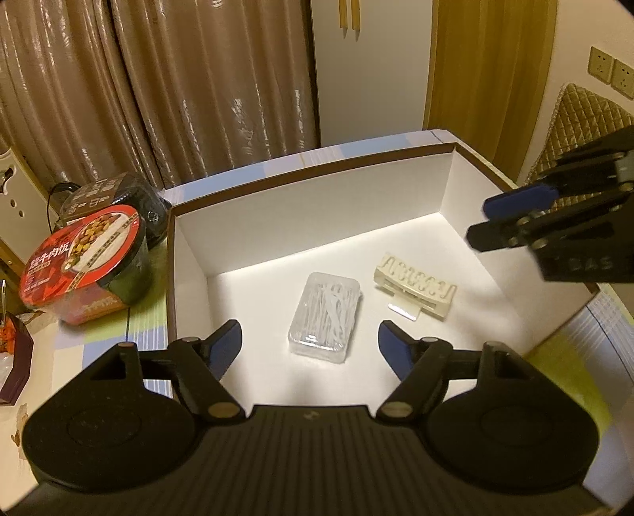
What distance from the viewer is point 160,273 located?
0.361 metres

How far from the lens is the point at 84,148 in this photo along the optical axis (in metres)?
0.998

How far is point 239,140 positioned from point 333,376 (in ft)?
4.370

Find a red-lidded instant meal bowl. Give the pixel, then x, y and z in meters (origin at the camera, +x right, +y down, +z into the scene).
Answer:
[85,260], at (-0.253, 0.008, 0.260)

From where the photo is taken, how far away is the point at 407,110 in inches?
25.86

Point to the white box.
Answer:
[190,254]

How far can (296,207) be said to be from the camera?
0.317 metres

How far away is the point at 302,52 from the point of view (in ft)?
3.498

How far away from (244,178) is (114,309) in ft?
0.994

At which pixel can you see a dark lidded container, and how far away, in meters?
(115,199), 0.338 meters

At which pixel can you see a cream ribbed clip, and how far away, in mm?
[416, 288], 276 mm

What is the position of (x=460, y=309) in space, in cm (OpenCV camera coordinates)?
(16.8, 6.3, 29.9)

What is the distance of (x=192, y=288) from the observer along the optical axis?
270mm

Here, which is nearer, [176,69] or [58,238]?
[58,238]

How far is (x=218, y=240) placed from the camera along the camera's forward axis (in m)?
0.314

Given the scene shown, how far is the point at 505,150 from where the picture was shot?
74.7 centimetres

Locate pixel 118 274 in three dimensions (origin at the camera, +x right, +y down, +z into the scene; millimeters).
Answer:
(-204, 22, 265)

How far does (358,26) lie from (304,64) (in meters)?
0.489

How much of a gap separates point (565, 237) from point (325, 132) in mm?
1365

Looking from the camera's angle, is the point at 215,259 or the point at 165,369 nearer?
the point at 165,369

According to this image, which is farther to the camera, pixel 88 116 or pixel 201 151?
pixel 201 151
